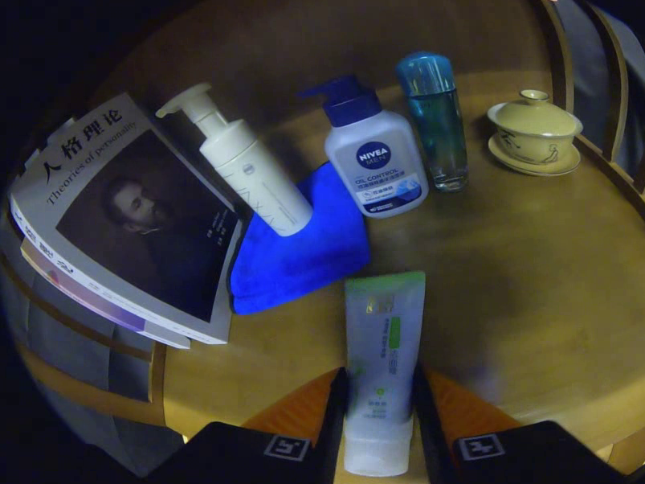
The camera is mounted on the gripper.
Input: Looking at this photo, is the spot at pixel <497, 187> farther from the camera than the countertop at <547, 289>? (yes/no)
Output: yes
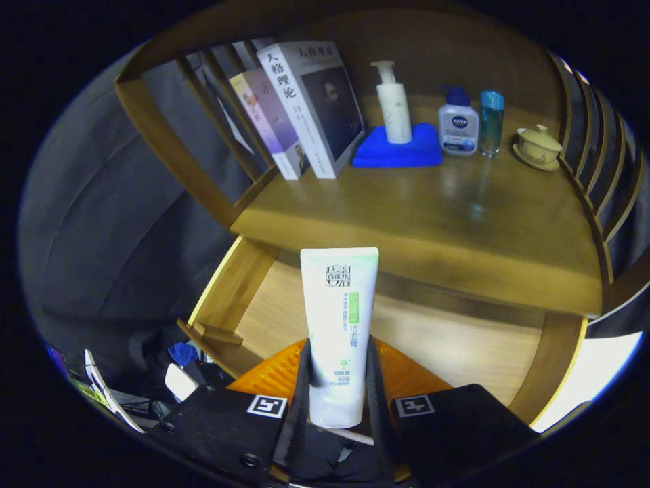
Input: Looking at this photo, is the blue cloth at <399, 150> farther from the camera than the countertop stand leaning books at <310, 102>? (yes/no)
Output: yes
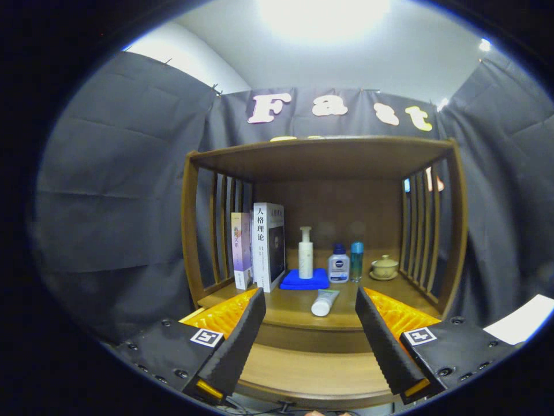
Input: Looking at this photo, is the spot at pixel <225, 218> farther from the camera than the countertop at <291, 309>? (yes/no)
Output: yes
